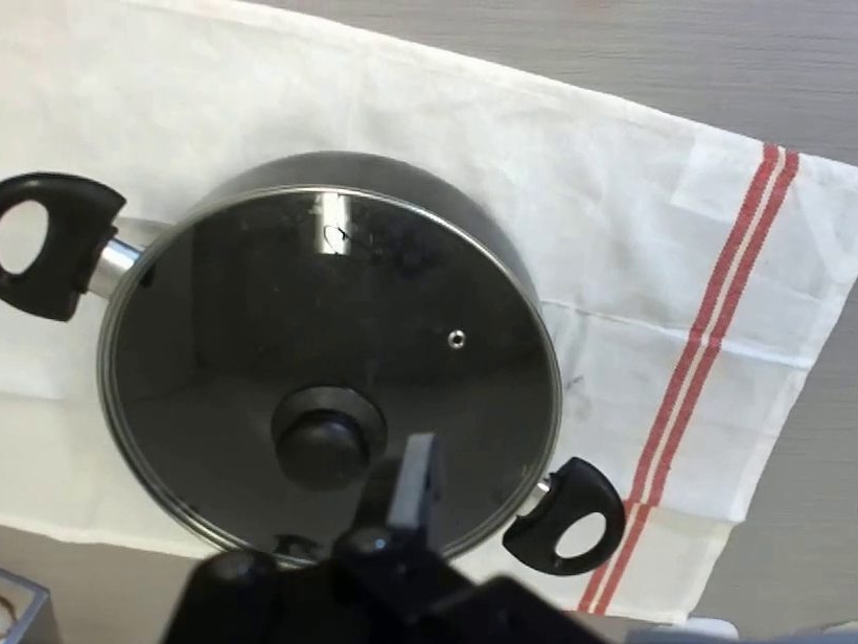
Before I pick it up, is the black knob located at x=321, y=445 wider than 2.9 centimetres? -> yes
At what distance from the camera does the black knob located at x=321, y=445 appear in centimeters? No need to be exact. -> about 37 centimetres
